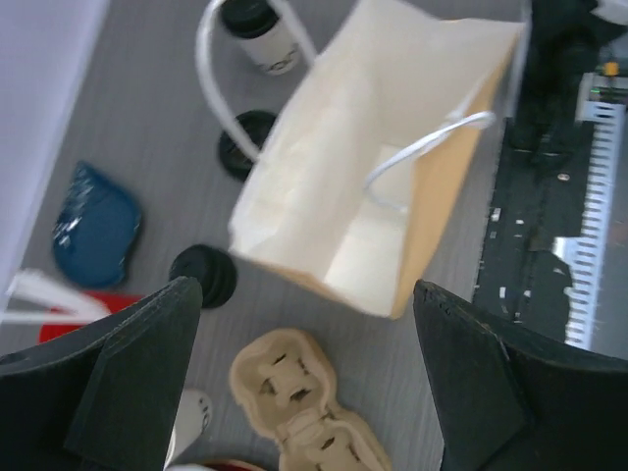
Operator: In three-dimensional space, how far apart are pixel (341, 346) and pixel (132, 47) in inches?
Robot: About 24.3 inches.
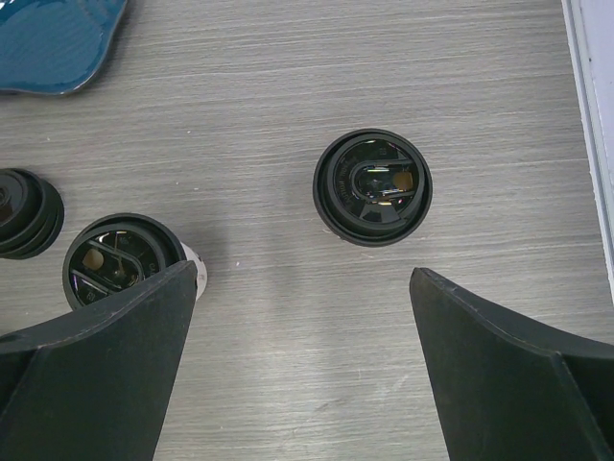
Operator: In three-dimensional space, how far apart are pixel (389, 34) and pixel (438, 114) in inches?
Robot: About 4.3 inches.
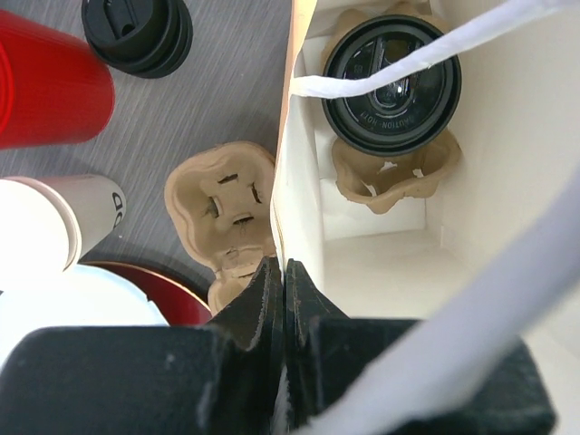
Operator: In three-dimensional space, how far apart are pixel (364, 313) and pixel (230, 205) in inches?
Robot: About 6.8 inches.
